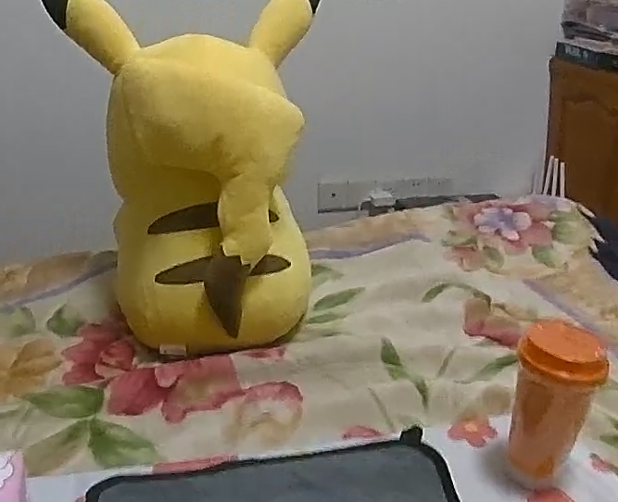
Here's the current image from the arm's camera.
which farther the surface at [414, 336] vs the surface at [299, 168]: The surface at [299, 168].
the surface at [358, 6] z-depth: 176 centimeters.
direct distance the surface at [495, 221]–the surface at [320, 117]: 79 centimeters.
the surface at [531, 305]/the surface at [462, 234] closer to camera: The surface at [531, 305].
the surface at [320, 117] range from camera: 184 centimeters.
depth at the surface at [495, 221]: 118 centimeters.
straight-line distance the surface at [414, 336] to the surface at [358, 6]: 119 centimeters.
